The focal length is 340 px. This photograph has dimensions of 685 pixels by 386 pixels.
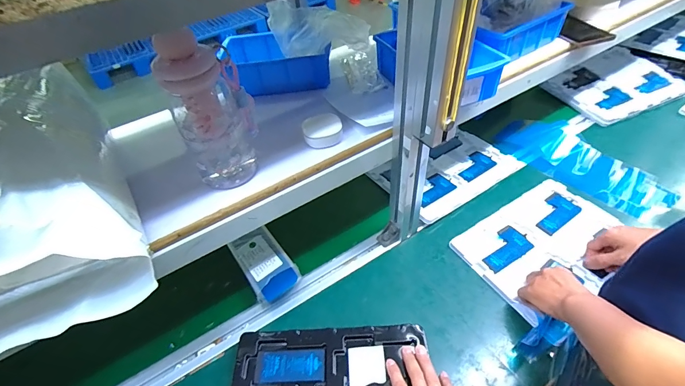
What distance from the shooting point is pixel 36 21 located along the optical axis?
0.662 feet

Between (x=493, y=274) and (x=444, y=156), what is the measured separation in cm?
30.9

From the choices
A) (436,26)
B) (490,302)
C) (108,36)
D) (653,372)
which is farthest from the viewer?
(490,302)

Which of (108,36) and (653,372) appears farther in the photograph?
(108,36)

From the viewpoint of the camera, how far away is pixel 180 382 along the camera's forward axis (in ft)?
1.668

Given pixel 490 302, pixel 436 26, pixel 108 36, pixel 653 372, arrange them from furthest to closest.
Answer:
pixel 490 302 > pixel 436 26 > pixel 108 36 > pixel 653 372

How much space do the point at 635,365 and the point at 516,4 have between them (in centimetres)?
61.6

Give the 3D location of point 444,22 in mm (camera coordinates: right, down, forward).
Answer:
(101, -170, 343)

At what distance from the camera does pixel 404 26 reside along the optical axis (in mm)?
393

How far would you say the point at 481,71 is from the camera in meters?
0.504

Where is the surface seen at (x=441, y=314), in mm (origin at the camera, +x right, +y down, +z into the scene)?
(157, 192, 548)

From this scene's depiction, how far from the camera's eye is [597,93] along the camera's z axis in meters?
0.903

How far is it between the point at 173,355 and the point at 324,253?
0.954 feet

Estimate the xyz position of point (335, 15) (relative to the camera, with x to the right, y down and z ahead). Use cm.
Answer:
(-1.3, -31.5, 61.0)

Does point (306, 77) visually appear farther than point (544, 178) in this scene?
No

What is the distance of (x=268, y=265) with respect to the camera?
576 millimetres

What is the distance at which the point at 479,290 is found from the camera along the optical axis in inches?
22.60

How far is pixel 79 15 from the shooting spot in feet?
0.779

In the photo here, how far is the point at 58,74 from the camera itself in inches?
19.63

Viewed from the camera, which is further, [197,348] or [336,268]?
[336,268]

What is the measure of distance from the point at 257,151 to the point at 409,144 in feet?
0.698

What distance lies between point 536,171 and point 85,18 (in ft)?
2.617

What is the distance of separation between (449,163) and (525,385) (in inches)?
17.73
